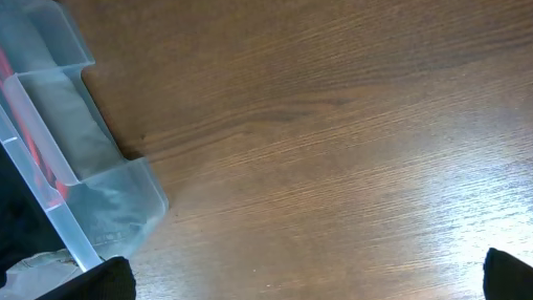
How far to go forward till I'm level with the black garment at (9, 234)? 178 mm
Say whether the arm needs to shift left or right to align with the black garment at (9, 234). left
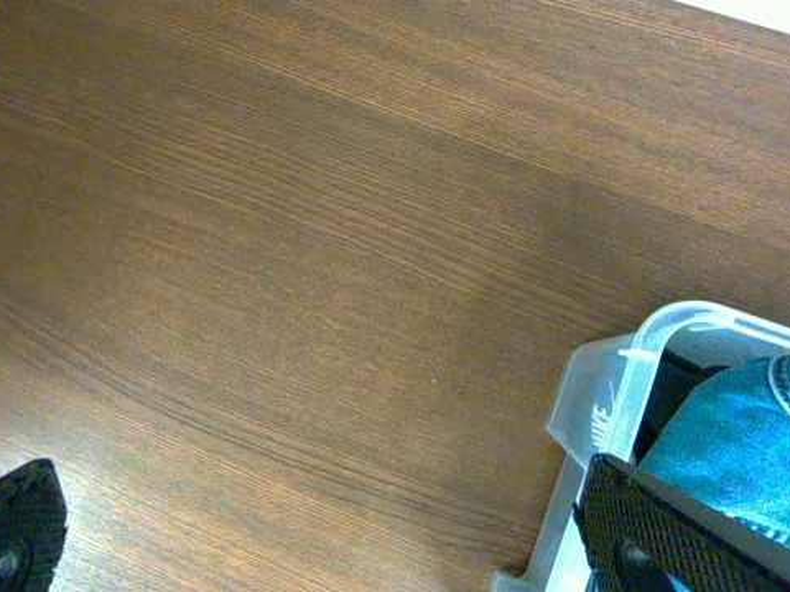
How far to go forward till I'm level with the denim at (751, 451)? 115 mm
Say whether the arm needs to shift left or right to align with the denim at (751, 451). right
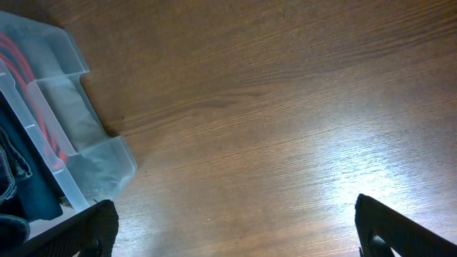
How far to go forward till I'm level with the dark garment at (41, 208)? 153 mm
Say whether the arm needs to shift left or right to align with the dark garment at (41, 208). left
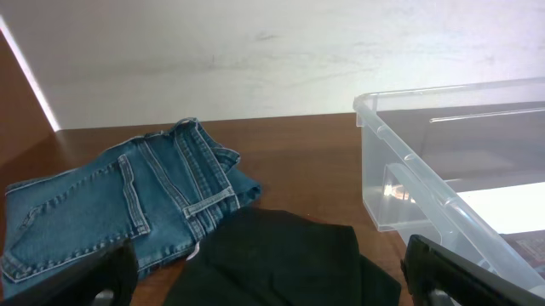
How far to go forward till I'm level with the denim at (154, 194)? 207 mm
Say whether the arm needs to shift left or right to align with the denim at (154, 194). left
